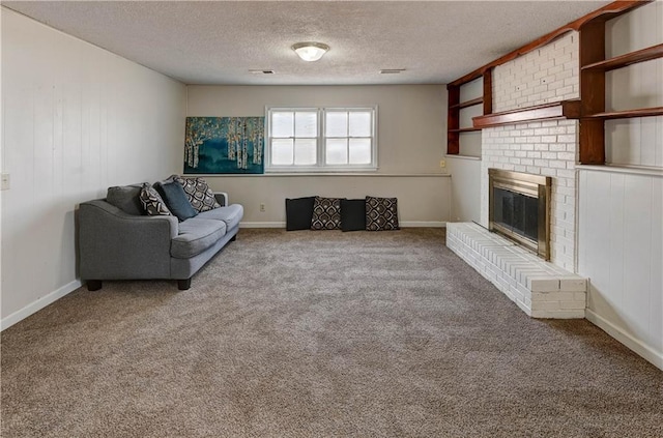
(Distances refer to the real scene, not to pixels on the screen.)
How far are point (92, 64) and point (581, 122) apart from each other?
415 cm

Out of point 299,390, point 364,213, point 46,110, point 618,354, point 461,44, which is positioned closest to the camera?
point 299,390

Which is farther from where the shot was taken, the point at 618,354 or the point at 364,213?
the point at 364,213

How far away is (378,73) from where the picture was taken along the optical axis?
607 centimetres

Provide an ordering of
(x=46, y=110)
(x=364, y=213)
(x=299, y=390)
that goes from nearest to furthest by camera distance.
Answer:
(x=299, y=390), (x=46, y=110), (x=364, y=213)

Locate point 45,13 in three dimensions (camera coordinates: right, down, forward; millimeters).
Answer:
(-2025, -1450, 3369)

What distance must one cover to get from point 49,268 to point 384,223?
14.9 ft

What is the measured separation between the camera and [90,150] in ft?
14.2

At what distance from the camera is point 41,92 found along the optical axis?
362cm

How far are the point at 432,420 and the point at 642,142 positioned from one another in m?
2.25

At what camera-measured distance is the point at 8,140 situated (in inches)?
129

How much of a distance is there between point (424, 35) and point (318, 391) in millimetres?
3095

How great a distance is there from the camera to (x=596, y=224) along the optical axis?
325 centimetres

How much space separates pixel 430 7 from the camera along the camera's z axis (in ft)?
10.8

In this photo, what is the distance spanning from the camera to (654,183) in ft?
8.64

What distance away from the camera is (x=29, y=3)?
123 inches

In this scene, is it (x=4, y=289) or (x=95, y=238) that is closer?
(x=4, y=289)

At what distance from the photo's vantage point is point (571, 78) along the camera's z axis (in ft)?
12.1

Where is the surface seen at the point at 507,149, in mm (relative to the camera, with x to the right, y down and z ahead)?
(1812, -716, 4918)

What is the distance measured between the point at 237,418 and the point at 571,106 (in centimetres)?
301

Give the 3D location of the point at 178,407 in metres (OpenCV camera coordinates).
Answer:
(-0.71, 0.87, 2.20)

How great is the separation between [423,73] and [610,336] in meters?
4.07
